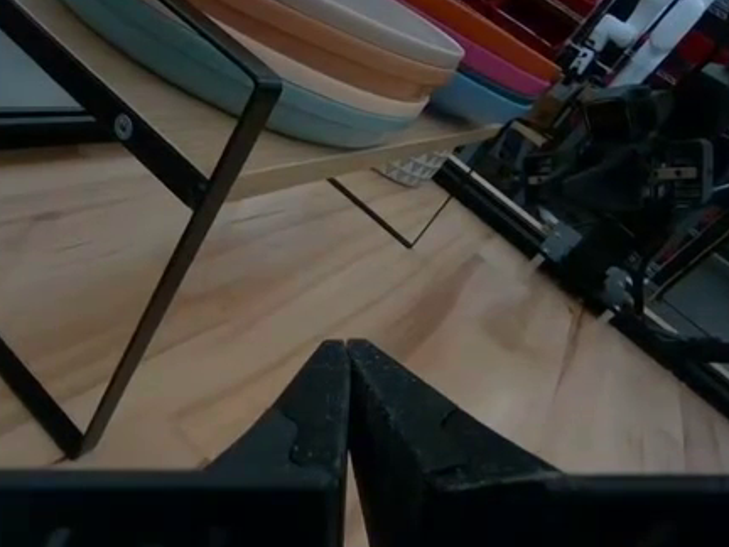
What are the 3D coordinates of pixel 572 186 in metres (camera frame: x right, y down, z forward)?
(0.196, -0.083, 0.543)

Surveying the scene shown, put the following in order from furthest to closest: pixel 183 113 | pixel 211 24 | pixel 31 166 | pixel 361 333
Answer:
pixel 361 333
pixel 31 166
pixel 183 113
pixel 211 24

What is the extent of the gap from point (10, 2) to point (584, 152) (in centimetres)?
55.8

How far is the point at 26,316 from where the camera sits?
0.831 ft

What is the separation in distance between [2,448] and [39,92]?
0.287 m

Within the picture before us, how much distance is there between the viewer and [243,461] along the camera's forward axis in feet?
0.197

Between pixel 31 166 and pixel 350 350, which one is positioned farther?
pixel 31 166

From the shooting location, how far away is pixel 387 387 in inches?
3.28

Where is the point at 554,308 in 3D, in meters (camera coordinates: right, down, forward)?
(0.223, 0.041, 0.679)

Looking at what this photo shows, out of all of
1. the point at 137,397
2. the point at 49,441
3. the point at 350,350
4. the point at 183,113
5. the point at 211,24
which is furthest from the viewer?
the point at 137,397

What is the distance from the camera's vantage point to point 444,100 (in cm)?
34.9

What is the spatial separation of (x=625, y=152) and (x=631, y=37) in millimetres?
2190

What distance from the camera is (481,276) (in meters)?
0.626

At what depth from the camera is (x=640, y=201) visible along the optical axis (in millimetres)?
553

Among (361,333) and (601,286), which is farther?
(601,286)

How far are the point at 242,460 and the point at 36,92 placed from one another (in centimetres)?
42.1

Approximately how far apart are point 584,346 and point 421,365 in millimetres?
294

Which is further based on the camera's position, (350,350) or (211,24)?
(211,24)

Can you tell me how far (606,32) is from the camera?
95.78 inches

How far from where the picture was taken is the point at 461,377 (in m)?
0.445

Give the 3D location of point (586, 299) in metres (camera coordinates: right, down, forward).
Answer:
(0.288, 0.034, 0.751)

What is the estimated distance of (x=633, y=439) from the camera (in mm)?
532

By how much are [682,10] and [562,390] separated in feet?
7.660
